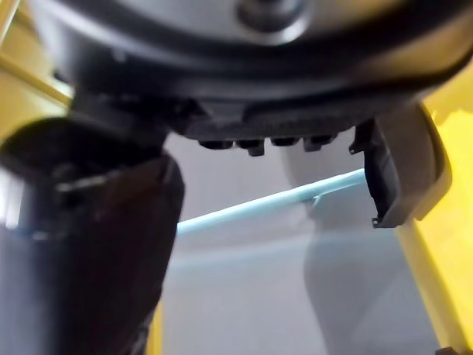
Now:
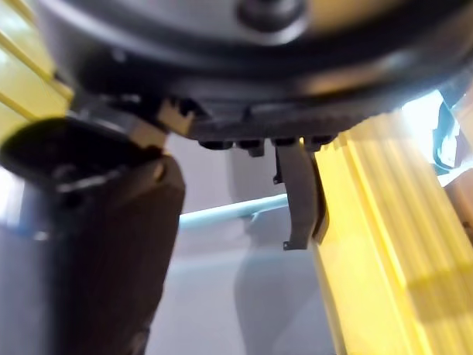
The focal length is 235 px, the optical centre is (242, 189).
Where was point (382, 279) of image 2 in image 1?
out of view
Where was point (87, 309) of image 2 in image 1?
on the gripper
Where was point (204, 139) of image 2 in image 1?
on the gripper
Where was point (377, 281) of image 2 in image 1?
out of view
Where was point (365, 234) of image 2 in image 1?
out of view
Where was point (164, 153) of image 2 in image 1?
on the gripper
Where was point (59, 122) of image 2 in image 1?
on the gripper
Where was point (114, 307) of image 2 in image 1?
on the gripper
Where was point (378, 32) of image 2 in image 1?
on the gripper
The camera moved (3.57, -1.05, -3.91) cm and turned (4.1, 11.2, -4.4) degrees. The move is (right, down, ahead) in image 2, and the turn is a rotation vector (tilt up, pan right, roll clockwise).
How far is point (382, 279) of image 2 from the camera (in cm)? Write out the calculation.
In image 1: out of view, so can't triangulate
Depth ≈ 11.9 cm
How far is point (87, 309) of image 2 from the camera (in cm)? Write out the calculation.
In image 1: it moves with the camera, so can't triangulate
Depth ≈ 4.9 cm
